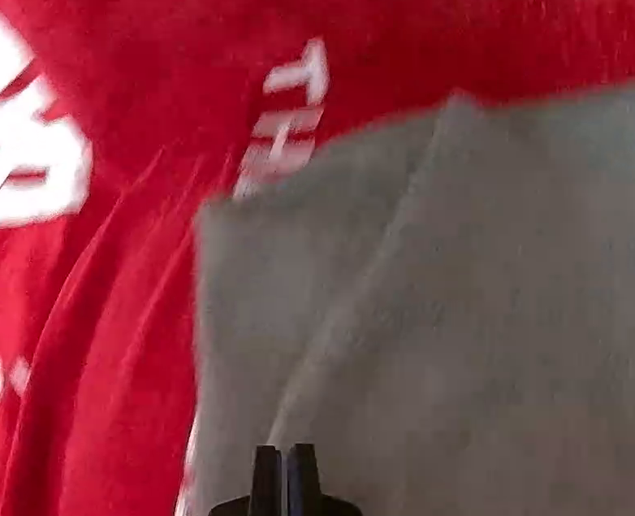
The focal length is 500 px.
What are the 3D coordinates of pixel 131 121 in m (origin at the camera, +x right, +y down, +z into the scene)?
(-0.093, -0.073, 0.241)

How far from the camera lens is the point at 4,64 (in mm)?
237

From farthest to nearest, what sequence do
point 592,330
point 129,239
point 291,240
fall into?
point 129,239, point 291,240, point 592,330

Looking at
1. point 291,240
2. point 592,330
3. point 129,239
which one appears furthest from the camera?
point 129,239

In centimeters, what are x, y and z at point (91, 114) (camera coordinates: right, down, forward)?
(-11.3, -7.7, 23.2)

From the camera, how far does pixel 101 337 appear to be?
0.237 metres

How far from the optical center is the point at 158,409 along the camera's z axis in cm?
19.1

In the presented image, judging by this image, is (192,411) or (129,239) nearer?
(192,411)

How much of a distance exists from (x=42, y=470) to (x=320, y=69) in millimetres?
253

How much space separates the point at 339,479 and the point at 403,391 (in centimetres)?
3.0

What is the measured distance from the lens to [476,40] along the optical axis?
0.152 m

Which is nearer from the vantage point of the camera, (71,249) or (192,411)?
(192,411)

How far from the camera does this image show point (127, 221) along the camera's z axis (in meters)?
0.251

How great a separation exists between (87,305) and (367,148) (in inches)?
6.85

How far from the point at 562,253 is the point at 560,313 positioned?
0.016 meters

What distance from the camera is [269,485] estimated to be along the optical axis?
9.8cm

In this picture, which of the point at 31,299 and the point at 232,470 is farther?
the point at 31,299

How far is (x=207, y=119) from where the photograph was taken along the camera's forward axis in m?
0.235

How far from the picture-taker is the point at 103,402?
0.218 metres

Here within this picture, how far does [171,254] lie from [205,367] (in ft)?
0.232

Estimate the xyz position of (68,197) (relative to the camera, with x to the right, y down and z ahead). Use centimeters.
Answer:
(-15.6, -4.3, 29.1)

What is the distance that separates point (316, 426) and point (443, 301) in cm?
5.0

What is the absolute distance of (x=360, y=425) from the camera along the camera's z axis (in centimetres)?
13.1
